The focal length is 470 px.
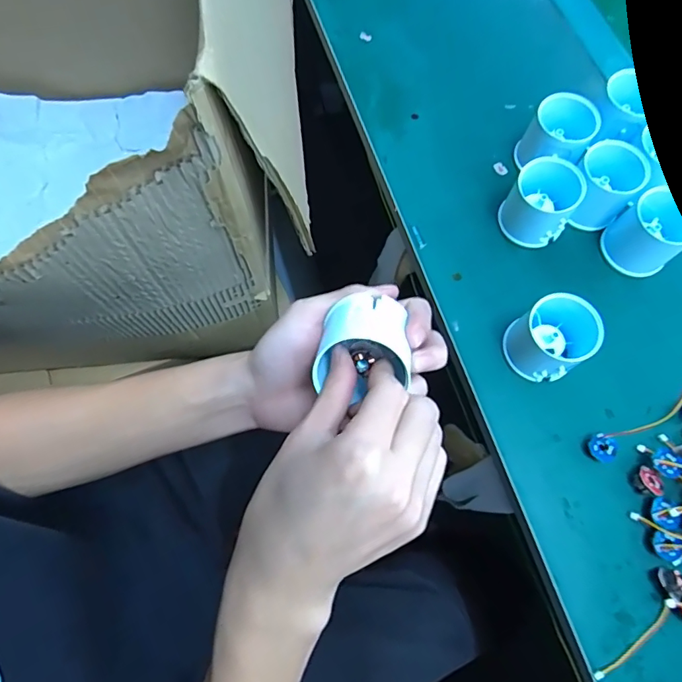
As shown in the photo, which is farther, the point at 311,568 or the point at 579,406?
the point at 579,406

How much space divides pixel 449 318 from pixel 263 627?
26.3 cm

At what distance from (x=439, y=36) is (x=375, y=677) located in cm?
65.4

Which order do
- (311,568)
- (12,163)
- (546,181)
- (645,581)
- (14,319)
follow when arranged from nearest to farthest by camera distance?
(311,568), (645,581), (546,181), (14,319), (12,163)

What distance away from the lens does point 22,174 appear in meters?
0.68

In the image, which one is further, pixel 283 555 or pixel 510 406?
pixel 510 406

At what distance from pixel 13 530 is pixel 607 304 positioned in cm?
45.7

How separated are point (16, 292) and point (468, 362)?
1.208ft

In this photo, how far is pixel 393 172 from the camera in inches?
17.21

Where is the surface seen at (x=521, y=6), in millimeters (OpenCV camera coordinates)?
(192, -356, 505)

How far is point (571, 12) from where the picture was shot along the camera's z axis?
1.722 ft

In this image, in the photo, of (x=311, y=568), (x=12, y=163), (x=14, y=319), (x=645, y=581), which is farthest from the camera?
(x=12, y=163)

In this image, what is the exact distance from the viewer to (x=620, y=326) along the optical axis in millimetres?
389

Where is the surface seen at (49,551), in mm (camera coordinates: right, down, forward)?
(-185, 134, 301)

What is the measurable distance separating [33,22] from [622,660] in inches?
37.32

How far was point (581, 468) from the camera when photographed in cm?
35.4

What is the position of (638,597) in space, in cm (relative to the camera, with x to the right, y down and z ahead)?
(20.5, 17.7, 32.6)

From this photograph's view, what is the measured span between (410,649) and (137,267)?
1.500ft

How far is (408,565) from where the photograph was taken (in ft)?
1.81

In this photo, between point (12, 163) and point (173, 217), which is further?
point (12, 163)

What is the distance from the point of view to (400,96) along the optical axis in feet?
1.52

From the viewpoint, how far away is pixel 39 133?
680 mm

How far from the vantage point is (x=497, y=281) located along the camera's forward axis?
402mm
